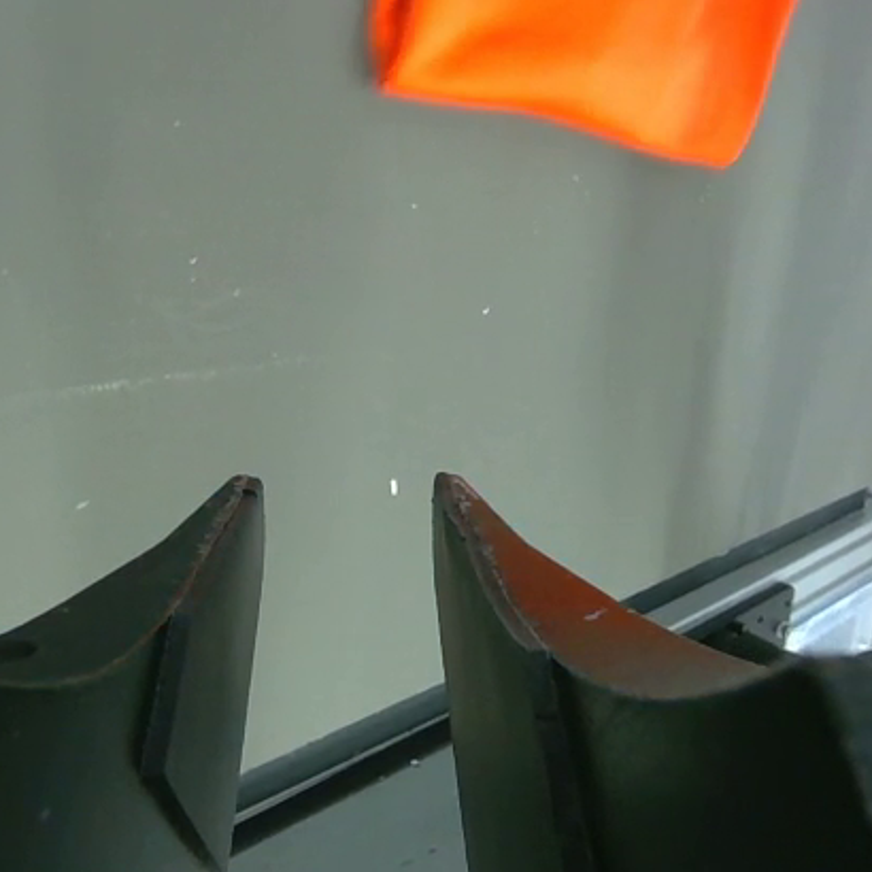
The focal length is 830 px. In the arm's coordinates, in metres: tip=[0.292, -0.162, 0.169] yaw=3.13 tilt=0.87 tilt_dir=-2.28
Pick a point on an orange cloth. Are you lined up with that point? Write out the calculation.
Orange cloth: pixel (611, 5)
Spot straight below the gripper: (64, 356)
Offset right in the image: about 0.232 m
Offset up in the image: about 0.126 m
Image right, in the arm's axes = (cos(yaw), sin(yaw)) = (cos(3.13), sin(3.13)) = (-1.000, 0.012)
Image up, in the arm's axes = (-sin(yaw), cos(yaw)) = (-0.012, -1.000)
Move = offset right * image right + offset up * image up = 0.232 * (-1.000, 0.012) + 0.126 * (-0.012, -1.000) = (-0.234, -0.123) m
Goal = tip + move = (0.292, -0.162) + (-0.234, -0.123) = (0.058, -0.285) m
Distance to move = sqrt((-0.234)^2 + (-0.123)^2) = 0.264 m
Lined up (within 0.02 m)? 0.264 >= 0.02, so no
